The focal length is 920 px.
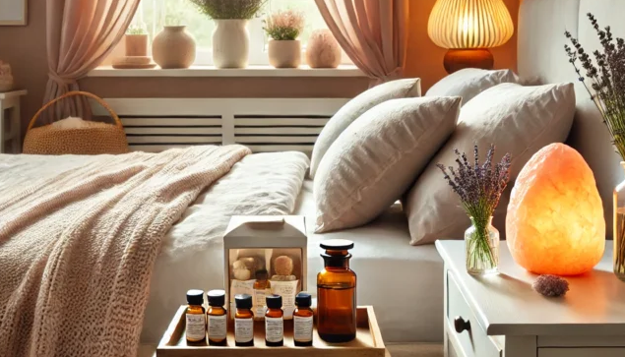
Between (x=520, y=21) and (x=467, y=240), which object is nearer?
(x=467, y=240)

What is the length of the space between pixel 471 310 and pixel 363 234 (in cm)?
67

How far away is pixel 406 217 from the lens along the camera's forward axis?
2429mm

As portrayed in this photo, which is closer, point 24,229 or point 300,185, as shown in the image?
point 24,229

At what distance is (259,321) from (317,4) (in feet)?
9.44

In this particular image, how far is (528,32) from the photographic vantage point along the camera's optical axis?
317 centimetres

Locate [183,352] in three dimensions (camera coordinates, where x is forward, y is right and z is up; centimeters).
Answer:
(166, -23, -31)

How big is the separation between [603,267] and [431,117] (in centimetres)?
70

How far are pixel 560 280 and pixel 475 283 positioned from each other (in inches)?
5.9

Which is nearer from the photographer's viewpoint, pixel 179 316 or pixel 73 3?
pixel 179 316

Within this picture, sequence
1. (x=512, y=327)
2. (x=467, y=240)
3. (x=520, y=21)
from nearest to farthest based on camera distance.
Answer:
(x=512, y=327), (x=467, y=240), (x=520, y=21)

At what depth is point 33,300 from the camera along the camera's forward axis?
1.89m

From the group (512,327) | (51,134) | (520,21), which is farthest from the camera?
(51,134)

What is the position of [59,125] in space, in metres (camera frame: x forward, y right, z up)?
(4.33, -1.17, 0.25)

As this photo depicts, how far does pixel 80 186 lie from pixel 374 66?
2.24 m

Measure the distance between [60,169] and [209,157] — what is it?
0.49 meters

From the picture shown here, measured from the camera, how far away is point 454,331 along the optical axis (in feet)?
5.89

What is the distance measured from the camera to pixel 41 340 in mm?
1832

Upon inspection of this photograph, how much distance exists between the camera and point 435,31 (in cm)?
429

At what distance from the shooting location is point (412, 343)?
203cm

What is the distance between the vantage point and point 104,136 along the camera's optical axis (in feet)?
14.2

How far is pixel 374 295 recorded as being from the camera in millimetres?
2045

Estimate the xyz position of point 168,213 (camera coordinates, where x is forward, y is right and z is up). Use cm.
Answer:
(219, -34, -8)
